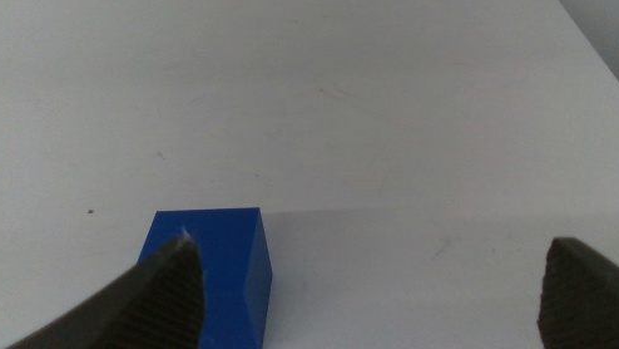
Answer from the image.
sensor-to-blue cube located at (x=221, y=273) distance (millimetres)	250
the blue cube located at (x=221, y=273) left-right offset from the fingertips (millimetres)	left by 61
